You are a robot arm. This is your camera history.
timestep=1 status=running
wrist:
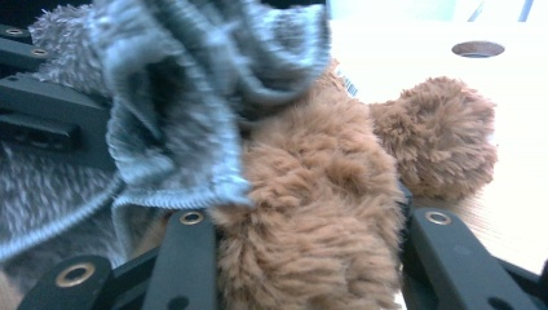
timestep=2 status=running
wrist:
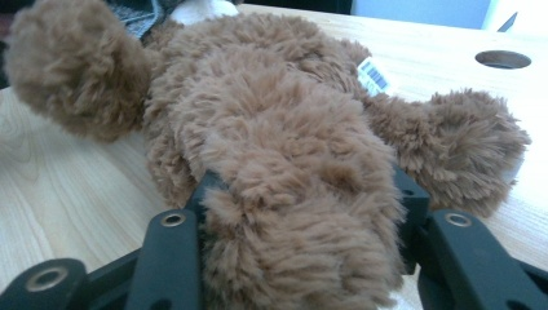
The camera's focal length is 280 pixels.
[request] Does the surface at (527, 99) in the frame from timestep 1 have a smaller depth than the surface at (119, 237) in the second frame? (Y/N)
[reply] N
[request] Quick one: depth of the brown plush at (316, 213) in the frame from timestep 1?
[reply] 2.8 inches
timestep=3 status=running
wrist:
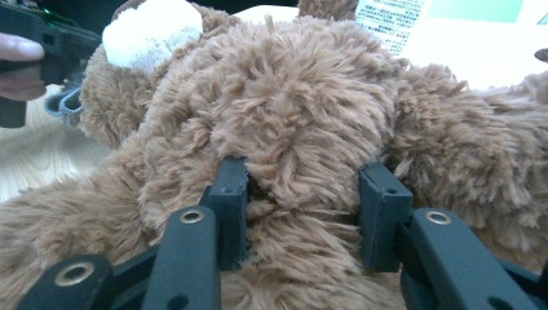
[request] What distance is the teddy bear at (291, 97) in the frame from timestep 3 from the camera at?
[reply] 3.7 inches
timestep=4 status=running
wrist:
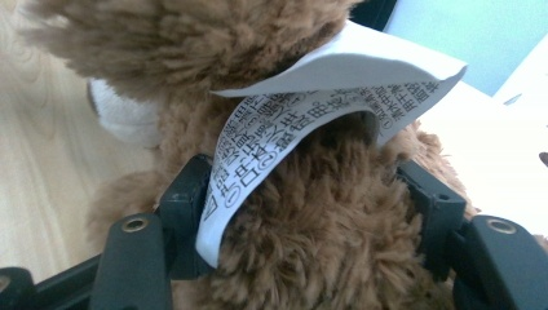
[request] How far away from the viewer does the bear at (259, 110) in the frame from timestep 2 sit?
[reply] 3.7 inches
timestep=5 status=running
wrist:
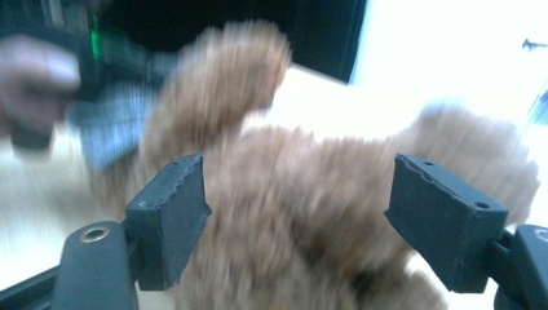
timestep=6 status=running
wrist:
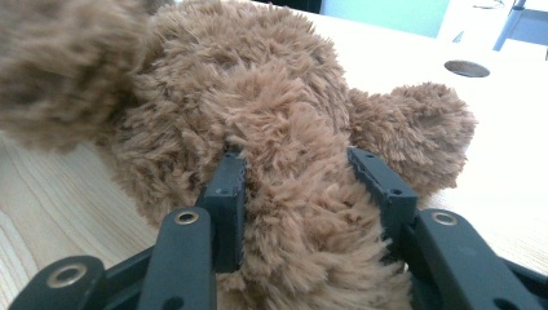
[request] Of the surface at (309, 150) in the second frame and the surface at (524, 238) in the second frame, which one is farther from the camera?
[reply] the surface at (524, 238) in the second frame
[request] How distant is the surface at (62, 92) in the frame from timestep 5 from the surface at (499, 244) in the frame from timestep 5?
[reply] 9.8 inches
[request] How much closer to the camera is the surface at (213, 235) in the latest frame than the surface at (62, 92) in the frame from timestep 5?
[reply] 5.0 inches
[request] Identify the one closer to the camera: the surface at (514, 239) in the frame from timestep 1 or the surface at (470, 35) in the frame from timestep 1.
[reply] the surface at (514, 239) in the frame from timestep 1
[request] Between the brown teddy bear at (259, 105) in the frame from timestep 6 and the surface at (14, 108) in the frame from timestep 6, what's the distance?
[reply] 4.0 inches
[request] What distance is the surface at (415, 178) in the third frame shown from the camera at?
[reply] 4.1 inches
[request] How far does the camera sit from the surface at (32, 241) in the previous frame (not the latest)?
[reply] 8.8 inches
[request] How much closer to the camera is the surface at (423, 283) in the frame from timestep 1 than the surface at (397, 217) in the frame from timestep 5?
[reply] 1.3 inches
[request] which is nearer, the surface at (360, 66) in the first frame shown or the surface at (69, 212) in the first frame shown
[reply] the surface at (69, 212) in the first frame shown
